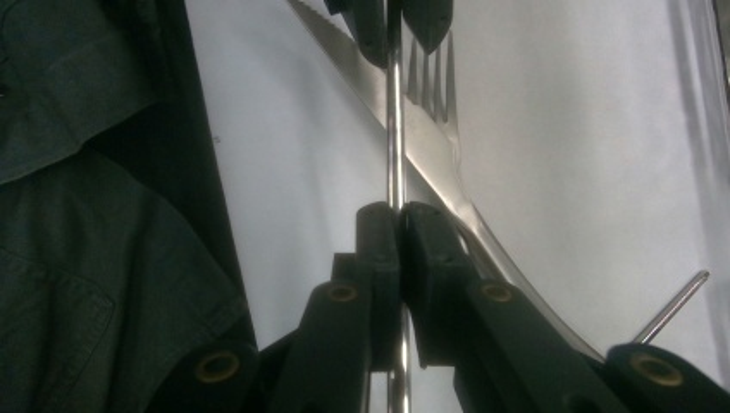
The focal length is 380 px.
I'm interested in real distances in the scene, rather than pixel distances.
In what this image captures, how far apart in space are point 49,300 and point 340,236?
0.495 feet

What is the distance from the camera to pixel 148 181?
200 mm

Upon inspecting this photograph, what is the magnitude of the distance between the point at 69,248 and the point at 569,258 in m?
0.25

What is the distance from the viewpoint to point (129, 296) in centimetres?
20.1

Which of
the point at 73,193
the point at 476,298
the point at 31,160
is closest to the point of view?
the point at 476,298

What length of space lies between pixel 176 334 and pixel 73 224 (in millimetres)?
77

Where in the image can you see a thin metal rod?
(395, 129)

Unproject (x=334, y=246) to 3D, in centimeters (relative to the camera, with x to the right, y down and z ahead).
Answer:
(-1.3, 1.9, 17.2)

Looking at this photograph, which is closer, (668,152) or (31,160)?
(31,160)

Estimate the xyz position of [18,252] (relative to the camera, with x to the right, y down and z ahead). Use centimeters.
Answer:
(-16.5, 2.2, 17.8)

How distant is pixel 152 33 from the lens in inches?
8.42

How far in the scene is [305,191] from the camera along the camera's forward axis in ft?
0.56

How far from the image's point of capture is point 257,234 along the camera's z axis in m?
0.17

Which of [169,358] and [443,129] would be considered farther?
[169,358]

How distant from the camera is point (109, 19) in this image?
0.602 feet

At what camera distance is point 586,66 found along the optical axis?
18.7 cm

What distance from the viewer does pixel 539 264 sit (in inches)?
7.30

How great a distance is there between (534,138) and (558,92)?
0.088 feet
